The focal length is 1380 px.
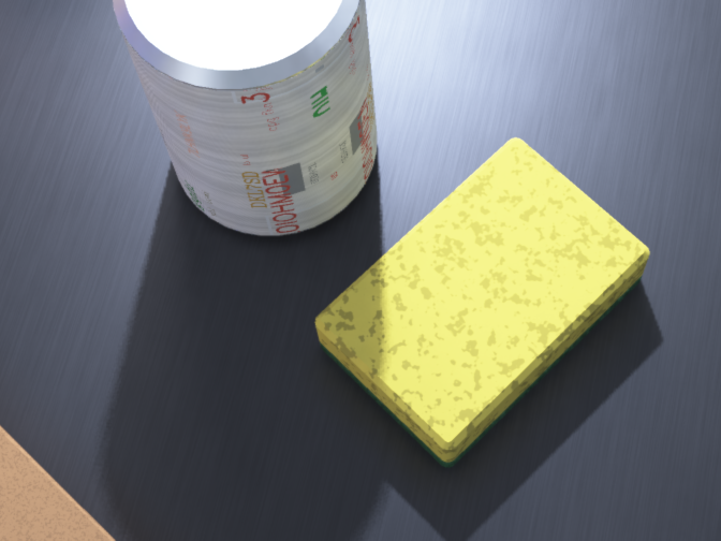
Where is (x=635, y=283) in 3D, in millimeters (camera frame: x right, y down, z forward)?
(95, 5, 473)

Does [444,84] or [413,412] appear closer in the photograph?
[413,412]

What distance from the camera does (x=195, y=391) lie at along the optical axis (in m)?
0.47

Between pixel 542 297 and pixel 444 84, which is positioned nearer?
pixel 542 297

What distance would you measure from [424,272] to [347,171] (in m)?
0.04

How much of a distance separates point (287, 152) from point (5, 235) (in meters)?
0.12

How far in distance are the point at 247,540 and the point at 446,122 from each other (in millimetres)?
167

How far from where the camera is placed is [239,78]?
0.39 m

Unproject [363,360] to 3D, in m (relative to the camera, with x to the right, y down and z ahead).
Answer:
(0.001, 0.029, 0.447)

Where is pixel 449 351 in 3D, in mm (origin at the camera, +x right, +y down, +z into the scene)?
(29, 26, 446)

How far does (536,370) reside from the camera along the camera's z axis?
1.473 feet

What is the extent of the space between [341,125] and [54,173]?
0.412 ft

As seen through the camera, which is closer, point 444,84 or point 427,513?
point 427,513

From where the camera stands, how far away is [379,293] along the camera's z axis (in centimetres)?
45.5

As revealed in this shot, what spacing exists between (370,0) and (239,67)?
14.9 cm

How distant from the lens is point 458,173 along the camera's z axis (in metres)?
0.50

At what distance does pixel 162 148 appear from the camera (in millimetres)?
508

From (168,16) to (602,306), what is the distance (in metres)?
0.17

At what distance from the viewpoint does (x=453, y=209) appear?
465 mm

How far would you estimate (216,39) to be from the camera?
39.6cm

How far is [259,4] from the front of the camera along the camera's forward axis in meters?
0.40
